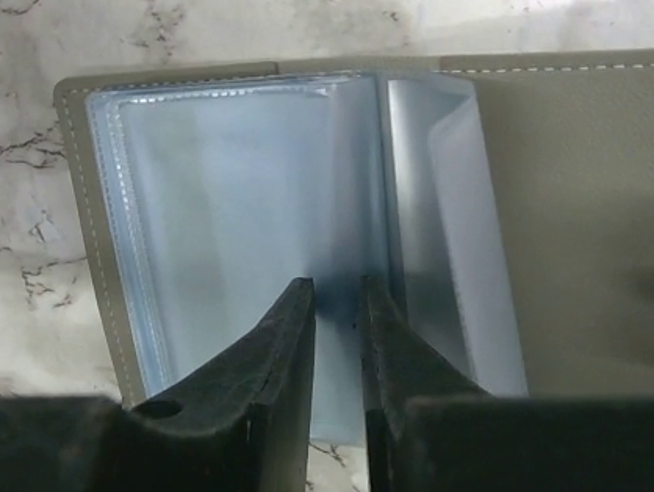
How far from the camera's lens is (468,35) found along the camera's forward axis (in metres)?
0.131

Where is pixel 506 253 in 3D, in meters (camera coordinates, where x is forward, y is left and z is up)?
(0.143, -0.042, -0.002)

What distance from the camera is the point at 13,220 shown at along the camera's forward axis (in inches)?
7.21

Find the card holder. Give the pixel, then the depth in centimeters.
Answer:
[610, 224], 13.3 centimeters

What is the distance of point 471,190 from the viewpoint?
0.137 meters

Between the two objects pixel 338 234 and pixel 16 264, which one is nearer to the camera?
pixel 338 234

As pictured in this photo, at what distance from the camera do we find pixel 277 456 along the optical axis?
7.3cm

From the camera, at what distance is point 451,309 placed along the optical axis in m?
0.144

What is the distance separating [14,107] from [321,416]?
0.117m

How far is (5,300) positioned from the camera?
0.640 feet

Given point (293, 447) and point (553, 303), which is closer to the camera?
point (293, 447)

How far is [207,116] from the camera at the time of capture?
14.5 cm

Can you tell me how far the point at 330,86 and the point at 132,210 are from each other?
0.065 meters

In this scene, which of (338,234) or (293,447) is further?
(338,234)

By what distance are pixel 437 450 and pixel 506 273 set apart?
11.9cm

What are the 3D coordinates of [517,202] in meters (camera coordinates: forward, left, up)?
(0.138, -0.044, 0.010)

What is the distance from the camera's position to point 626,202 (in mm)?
131

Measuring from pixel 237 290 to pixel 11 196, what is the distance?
0.075 m

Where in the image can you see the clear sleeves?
(218,209)
